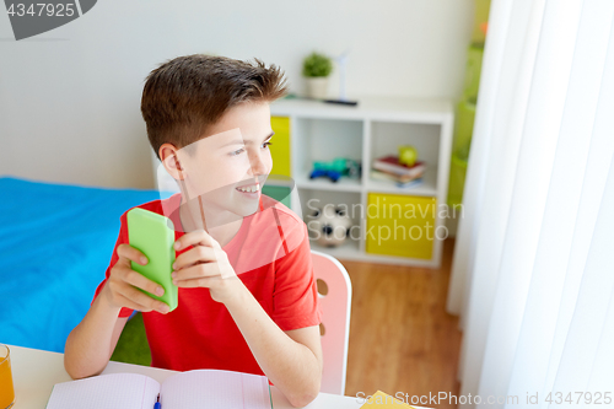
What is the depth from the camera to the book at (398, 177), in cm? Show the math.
Opposite edges: (370, 175), (421, 178)
Actual size across the view: about 21.6 cm
Size in the image = sqrt((421 - 370)^2 + (178 - 175)^2) = 51 px
Focal length: about 520 px
Distance = focal length * actual size / size in the image = 520 * 21.6 / 51 = 220.2 cm
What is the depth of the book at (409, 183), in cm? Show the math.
Opposite edges: (396, 186), (423, 181)
Actual size across the view: about 11.2 cm
Size in the image = sqrt((423 - 396)^2 + (186 - 181)^2) = 27 px
Distance = focal length * actual size / size in the image = 520 * 11.2 / 27 = 215.7 cm
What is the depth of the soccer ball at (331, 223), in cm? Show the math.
Opposite edges: (306, 225), (351, 225)
Actual size across the view: about 19.5 cm
Size in the image = 351 - 306 = 45 px
Distance = focal length * actual size / size in the image = 520 * 19.5 / 45 = 225.3 cm
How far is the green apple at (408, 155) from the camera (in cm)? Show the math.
Opposite edges: (408, 144), (408, 167)
Actual size across the view: about 9.4 cm
Size in the image = 167 - 144 = 23 px
Distance = focal length * actual size / size in the image = 520 * 9.4 / 23 = 212.5 cm
